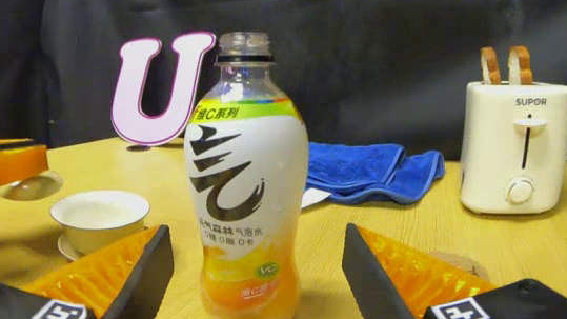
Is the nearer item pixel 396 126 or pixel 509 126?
pixel 509 126

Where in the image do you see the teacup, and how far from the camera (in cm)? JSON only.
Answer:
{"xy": [100, 217], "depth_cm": 26.8}

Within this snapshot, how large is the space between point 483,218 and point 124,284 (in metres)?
0.389

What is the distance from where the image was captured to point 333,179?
508mm

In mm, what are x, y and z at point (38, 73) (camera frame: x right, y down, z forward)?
(-751, -254, 804)

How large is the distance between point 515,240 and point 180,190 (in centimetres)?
45.4

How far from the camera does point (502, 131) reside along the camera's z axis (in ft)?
1.039

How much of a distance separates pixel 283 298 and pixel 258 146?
0.113 m

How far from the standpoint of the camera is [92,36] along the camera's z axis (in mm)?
783

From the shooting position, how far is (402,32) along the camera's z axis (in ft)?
1.778

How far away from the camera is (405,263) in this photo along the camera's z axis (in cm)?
11.9

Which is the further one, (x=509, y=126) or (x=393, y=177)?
(x=393, y=177)

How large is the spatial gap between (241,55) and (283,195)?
0.252 feet

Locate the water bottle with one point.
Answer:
[245,194]

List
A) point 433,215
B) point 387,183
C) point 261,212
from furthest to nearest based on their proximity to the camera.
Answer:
1. point 387,183
2. point 433,215
3. point 261,212

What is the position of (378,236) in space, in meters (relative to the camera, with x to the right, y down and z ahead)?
(0.041, 0.040, 0.143)

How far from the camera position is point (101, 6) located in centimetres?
76.3

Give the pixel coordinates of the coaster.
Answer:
[460,263]

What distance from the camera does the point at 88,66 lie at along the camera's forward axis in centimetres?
80.8

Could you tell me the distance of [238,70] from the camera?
0.151 metres
